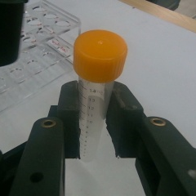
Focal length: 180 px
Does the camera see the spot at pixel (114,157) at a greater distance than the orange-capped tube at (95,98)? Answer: Yep
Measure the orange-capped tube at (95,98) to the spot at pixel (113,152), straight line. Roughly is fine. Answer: About 12cm
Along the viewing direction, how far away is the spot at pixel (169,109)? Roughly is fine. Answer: About 23cm
